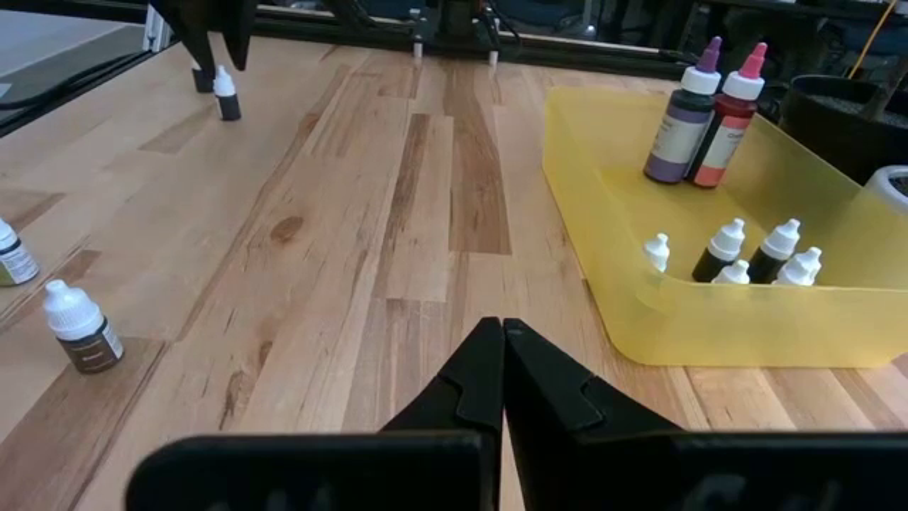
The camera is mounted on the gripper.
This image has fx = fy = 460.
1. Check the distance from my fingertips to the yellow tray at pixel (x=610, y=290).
around 16.3cm
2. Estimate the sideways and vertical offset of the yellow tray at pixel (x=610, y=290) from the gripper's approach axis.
right 7.7cm, then down 5.1cm
